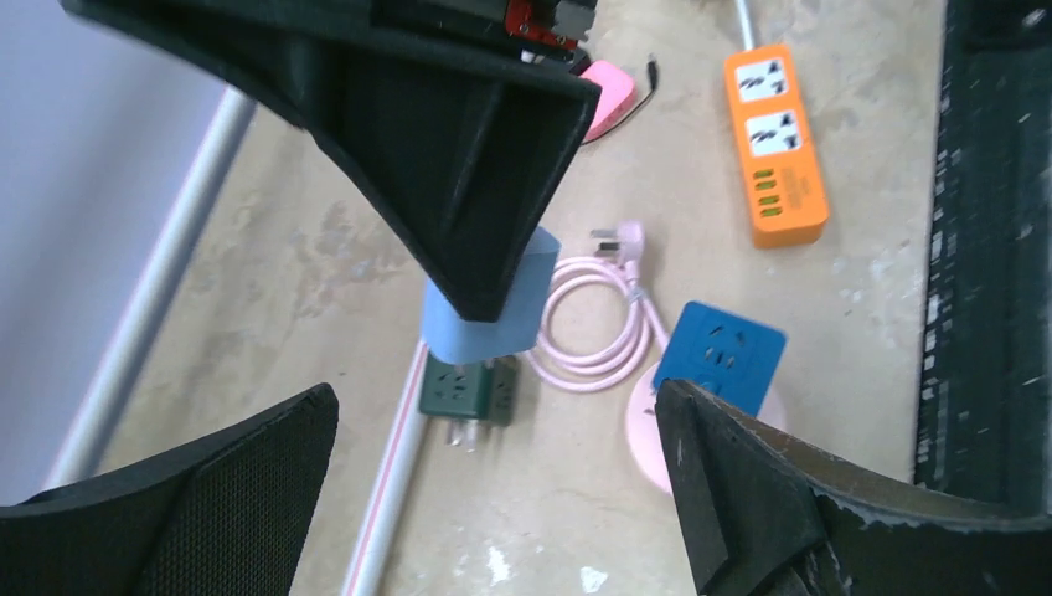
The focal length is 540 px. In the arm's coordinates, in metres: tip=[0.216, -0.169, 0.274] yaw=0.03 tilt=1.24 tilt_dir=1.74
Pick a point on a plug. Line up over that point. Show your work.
Plug: at (524, 325)
Where the gripper would land: (649, 459)
Gap right in the image ≈ -0.006 m
Gap up in the image ≈ 0.028 m
Image right, in the arm's axes = (cos(yaw), sin(yaw)) = (cos(0.03), sin(0.03)) = (1.000, 0.030)
Image up, in the arm's axes = (-sin(yaw), cos(yaw)) = (-0.030, 1.000)
Move = gap right * image right + gap up * image up = -0.006 * (1.000, 0.030) + 0.028 * (-0.030, 1.000) = (-0.007, 0.028) m
Target = tip + move = (0.216, -0.169) + (-0.007, 0.028) = (0.209, -0.141) m
Distance to move = sqrt((-0.007)^2 + 0.028^2) = 0.029 m
Lined up already (within 0.02 m)? 0.029 >= 0.02, so no
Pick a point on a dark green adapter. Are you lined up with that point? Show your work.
Dark green adapter: at (465, 391)
Where the gripper would land: (649, 459)
Gap right in the image ≈ -0.120 m
Gap up in the image ≈ 0.047 m
Image right, in the arm's axes = (cos(yaw), sin(yaw)) = (cos(0.03), sin(0.03)) = (1.000, 0.030)
Image up, in the arm's axes = (-sin(yaw), cos(yaw)) = (-0.030, 1.000)
Move = gap right * image right + gap up * image up = -0.120 * (1.000, 0.030) + 0.047 * (-0.030, 1.000) = (-0.121, 0.043) m
Target = tip + move = (0.216, -0.169) + (-0.121, 0.043) = (0.095, -0.126) m
Distance to move = sqrt((-0.121)^2 + 0.043^2) = 0.128 m
Lined up (within 0.02 m)? 0.128 >= 0.02, so no
